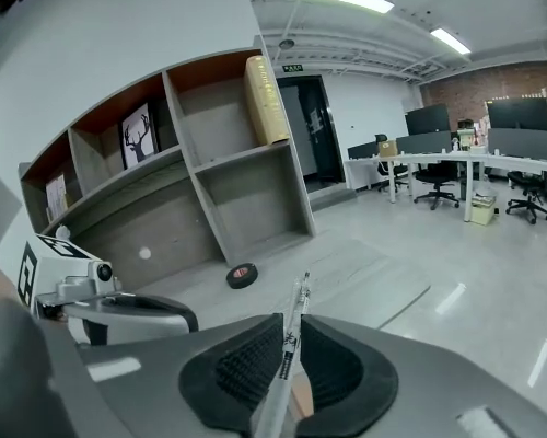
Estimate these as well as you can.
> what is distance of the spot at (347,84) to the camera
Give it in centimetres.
283.3
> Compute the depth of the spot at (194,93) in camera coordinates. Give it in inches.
17.0
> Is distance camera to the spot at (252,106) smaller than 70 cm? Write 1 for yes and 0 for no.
1
